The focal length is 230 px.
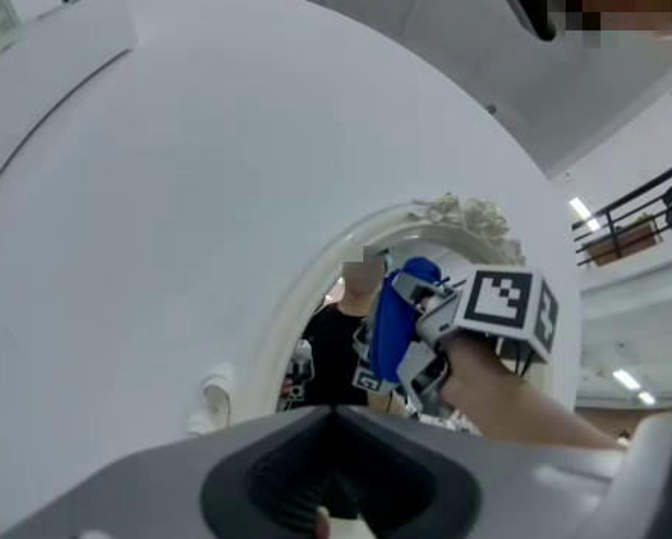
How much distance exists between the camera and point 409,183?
40.9 centimetres

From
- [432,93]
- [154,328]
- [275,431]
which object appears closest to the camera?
[275,431]

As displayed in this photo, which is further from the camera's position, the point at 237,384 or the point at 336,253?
the point at 336,253

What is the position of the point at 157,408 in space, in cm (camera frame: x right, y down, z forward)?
(-22.6, 17.1, 21.1)

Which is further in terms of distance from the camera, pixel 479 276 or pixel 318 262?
pixel 318 262

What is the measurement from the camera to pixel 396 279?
0.315 meters

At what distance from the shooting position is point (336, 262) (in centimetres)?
29.4

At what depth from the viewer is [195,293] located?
27.4cm

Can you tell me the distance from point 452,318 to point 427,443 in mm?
154

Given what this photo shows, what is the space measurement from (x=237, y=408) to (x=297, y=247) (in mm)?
215

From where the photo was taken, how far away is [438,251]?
421 millimetres

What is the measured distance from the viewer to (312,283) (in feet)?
0.907

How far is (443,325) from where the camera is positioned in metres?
0.202

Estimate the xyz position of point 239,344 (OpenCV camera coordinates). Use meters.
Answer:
(-0.117, 0.090, 0.254)

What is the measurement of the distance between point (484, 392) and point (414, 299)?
0.406 ft

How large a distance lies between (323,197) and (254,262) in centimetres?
14.6

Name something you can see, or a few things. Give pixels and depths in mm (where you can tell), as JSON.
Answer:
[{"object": "mirror", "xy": [330, 344]}, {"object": "cloth", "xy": [396, 322], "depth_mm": 289}]

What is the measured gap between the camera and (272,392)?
0.237 m
